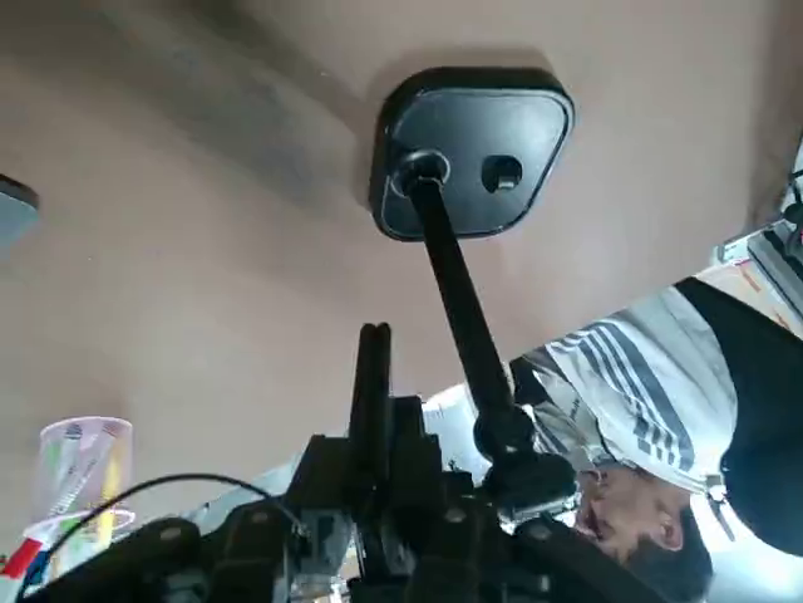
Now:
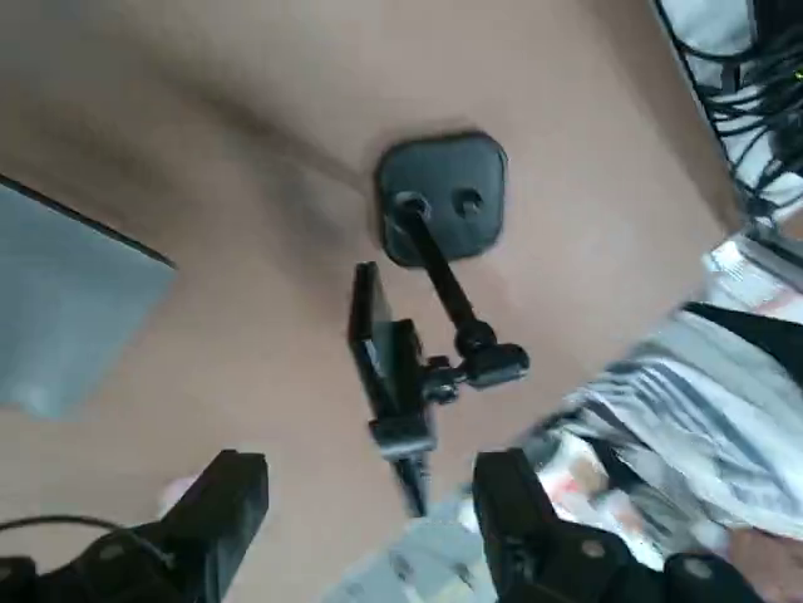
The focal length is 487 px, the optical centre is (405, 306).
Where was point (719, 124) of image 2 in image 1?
out of view
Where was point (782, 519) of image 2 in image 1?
[671, 475]
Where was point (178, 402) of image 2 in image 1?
[61, 352]
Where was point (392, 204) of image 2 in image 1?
[400, 162]
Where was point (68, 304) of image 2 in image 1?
out of view
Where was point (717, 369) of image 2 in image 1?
[664, 338]
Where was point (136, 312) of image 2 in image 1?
out of view
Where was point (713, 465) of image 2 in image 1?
[631, 424]
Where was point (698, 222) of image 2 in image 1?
[729, 217]
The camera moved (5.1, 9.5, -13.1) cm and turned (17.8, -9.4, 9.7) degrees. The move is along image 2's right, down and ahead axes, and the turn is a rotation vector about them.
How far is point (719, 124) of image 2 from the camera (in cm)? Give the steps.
Same point in image 1: out of view, so can't triangulate
Depth by eye ≈ 50.7 cm
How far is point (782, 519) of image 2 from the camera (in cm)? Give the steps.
Same point in image 1: (671, 475)
Lens distortion: small
Corrected for the turn = (671, 475) rotated by (-17.8, 9.4, -9.7) degrees = (898, 635)
Parallax in x = 898 - 782 = 116 px
Pixels from centre = 898 - 405 = 493 px
Depth = (focal length × move right - pixels from centre × move ahead) / parallax = (487 × 5.1 - 493 × (-13.1)) / 116 = (2483.7 - (-6458.3)) / 116 = 8942 / 116 = 77.1 cm
